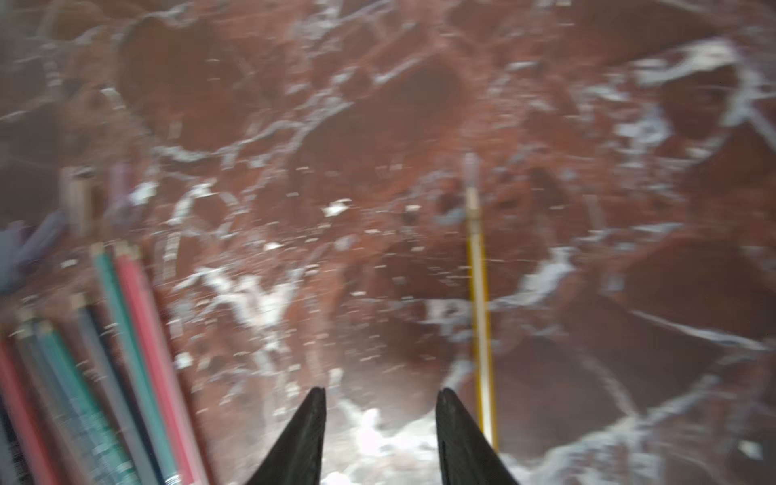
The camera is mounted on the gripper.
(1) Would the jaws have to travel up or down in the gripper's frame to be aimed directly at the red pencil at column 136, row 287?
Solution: Down
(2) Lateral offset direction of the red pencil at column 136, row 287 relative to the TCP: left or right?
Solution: Left
